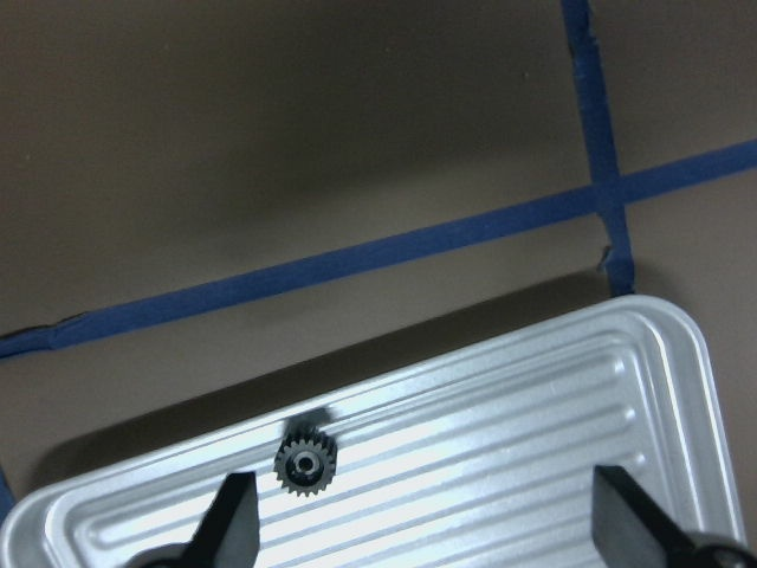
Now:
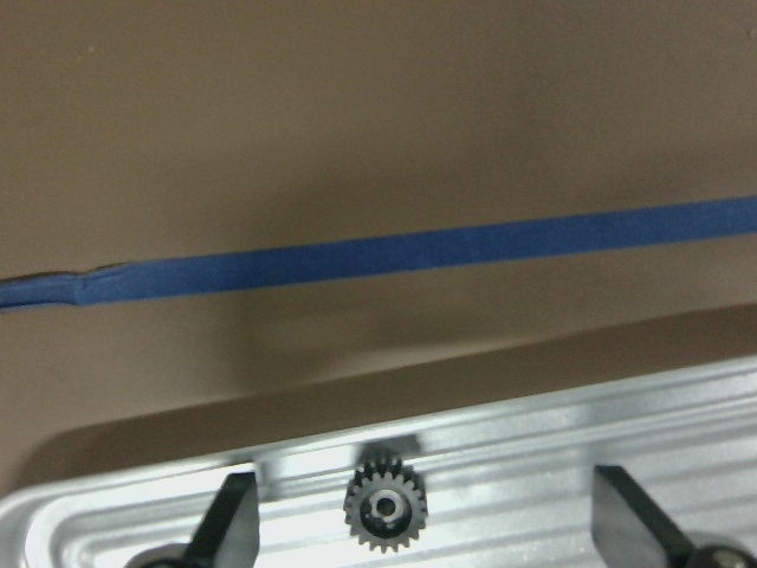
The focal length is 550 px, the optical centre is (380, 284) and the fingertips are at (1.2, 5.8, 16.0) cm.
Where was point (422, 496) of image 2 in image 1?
[329, 453]
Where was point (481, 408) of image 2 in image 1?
[367, 382]
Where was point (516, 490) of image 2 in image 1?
[401, 439]
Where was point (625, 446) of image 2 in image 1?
[479, 394]
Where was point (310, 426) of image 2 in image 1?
[245, 412]
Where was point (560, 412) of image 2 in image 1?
[428, 376]
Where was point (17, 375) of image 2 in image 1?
[16, 408]
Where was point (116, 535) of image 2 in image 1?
[113, 514]
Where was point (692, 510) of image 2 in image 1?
[535, 434]
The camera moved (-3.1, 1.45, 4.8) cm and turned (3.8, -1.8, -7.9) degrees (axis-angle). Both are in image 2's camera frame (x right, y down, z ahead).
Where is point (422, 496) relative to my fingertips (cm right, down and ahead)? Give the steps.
In image 1: (329, 453)
Lens distortion: small
Without the rotation = (329, 453) rotated by (-3.8, 1.8, 7.9) degrees = (320, 485)
Shift in x = 320 - 422 = -102 px
Pixels from centre = 320 - 380 = -60 px
Depth = (focal length × move right - pixels from centre × move ahead) / shift = (550 × (-3.1) - (-60) × 4.8) / (-102) = (-1705 - (-288)) / (-102) = -1417 / (-102) = 13.9 cm
Right of the camera = (x - centre x) × depth / focal length = (422 - 380) × 13.9 / 550 = 1.1 cm
Down from the camera = (y - centre y) × depth / focal length = (496 - 284) × 13.9 / 550 = 5.4 cm
From the fingertips = (right, down, depth) - fingertips = (1.1, 5.4, 13.9) - (1.2, 5.8, 16.0) = (-0.1, -0.4, -2.1) cm
Between the fingers? yes
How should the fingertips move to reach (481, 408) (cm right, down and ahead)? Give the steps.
In image 1: (367, 382)
Lens distortion: small
Without the rotation = (367, 382) rotated by (-3.8, 1.8, 7.9) degrees = (368, 418)
Shift in x = 368 - 481 = -113 px
Pixels from centre = 368 - 380 = -12 px
Depth = (focal length × move right - pixels from centre × move ahead) / shift = (550 × (-3.1) - (-12) × 4.8) / (-113) = (-1705 - (-57.6)) / (-113) = -1647.4 / (-113) = 14.6 cm
Right of the camera = (x - centre x) × depth / focal length = (481 - 380) × 14.6 / 550 = 2.7 cm
Down from the camera = (y - centre y) × depth / focal length = (408 - 284) × 14.6 / 550 = 3.3 cm
From the fingertips = (right, down, depth) - fingertips = (2.7, 3.3, 14.6) - (1.2, 5.8, 16.0) = (1.5, -2.5, -1.4) cm
Between the fingers? no
